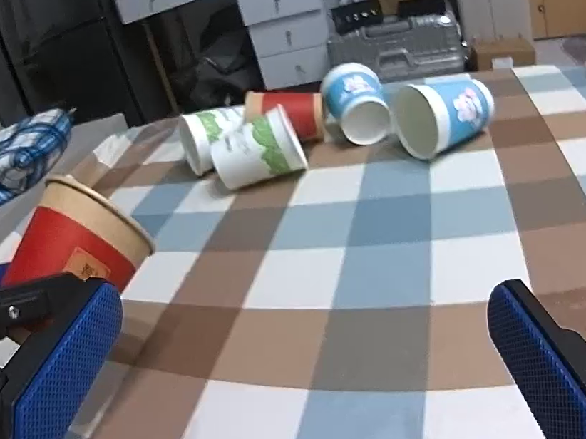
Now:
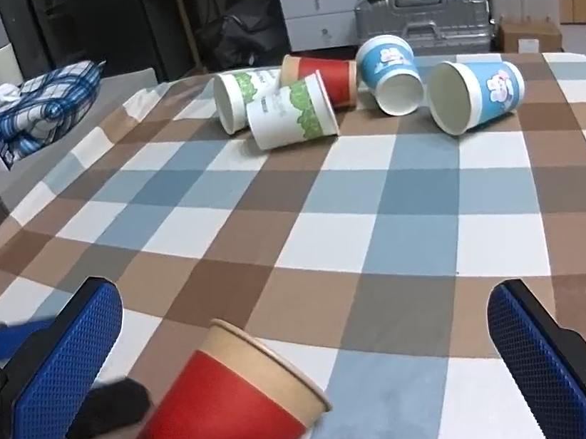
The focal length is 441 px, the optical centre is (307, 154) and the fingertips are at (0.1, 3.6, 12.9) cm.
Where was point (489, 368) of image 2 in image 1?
[470, 398]
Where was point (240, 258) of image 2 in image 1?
[208, 301]
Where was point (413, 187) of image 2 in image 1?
[384, 216]
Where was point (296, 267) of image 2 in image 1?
[265, 307]
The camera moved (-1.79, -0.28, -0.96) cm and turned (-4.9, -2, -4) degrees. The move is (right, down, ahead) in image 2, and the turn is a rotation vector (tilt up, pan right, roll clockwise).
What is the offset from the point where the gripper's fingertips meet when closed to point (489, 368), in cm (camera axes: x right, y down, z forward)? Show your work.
Same point in image 1: (470, 398)
Lens distortion: too large to triangulate
Depth ≈ 20.3 cm
Right of the camera ≈ 9.8 cm
Down from the camera ≈ 11.5 cm
From the fingertips = (right, down, depth) − fingertips = (9.8, 11.5, 20.3) − (0.1, 3.6, 12.9) = (9.7, 7.9, 7.4) cm
Between the fingers? no
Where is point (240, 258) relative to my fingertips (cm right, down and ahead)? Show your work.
Same point in image 1: (208, 301)
Lens distortion: too large to triangulate
Depth ≈ 32.6 cm
Right of the camera ≈ -5.1 cm
Down from the camera ≈ 7.9 cm
From the fingertips = (right, down, depth) − fingertips = (-5.1, 7.9, 32.6) − (0.1, 3.6, 12.9) = (-5.2, 4.3, 19.7) cm
Between the fingers? no
